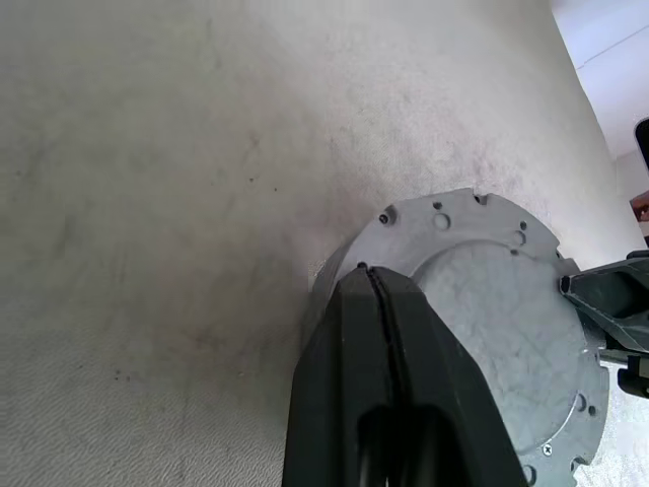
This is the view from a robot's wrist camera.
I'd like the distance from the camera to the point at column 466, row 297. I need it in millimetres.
118
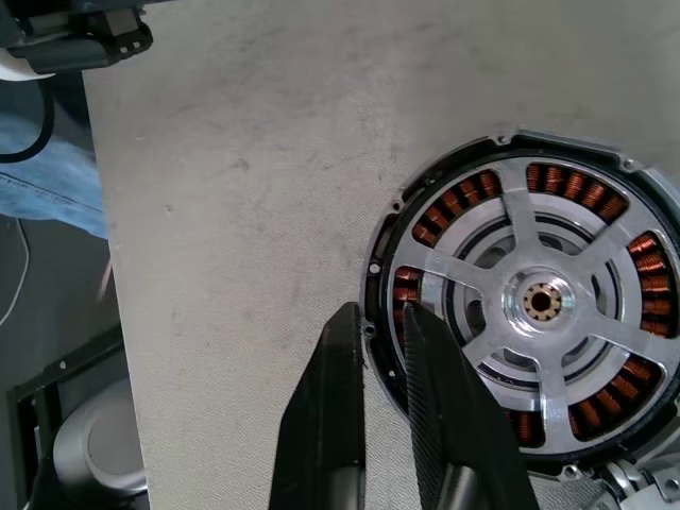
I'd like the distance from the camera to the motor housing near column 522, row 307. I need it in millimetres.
110
